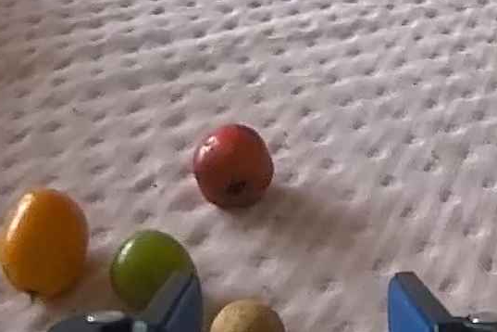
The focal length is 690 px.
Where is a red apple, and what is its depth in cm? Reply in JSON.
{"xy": [232, 163], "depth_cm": 25.7}
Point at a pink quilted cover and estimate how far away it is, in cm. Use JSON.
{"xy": [376, 31], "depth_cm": 38.9}
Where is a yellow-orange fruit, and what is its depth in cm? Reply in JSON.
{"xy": [43, 242], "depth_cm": 21.9}
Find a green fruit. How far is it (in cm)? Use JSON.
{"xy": [145, 264], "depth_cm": 21.6}
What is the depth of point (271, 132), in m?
0.310
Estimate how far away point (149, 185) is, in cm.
28.3
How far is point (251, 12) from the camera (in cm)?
40.8
